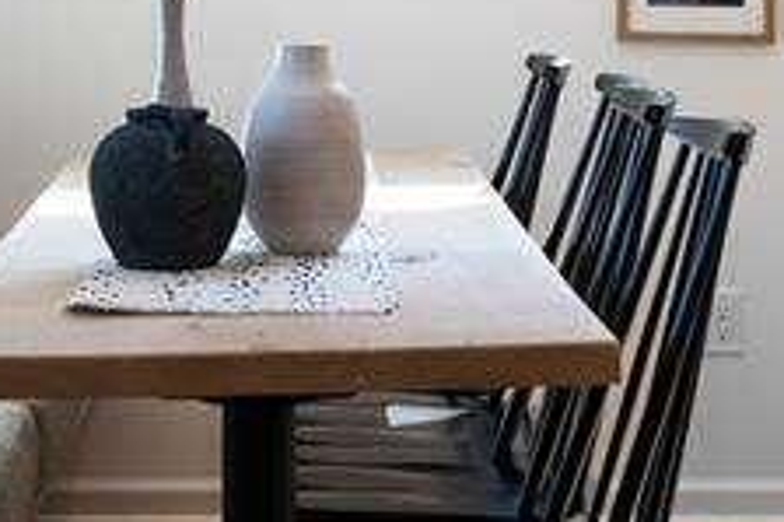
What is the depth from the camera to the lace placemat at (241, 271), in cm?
274.4
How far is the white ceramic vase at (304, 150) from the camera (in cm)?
300.8
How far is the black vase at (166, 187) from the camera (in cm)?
286.9
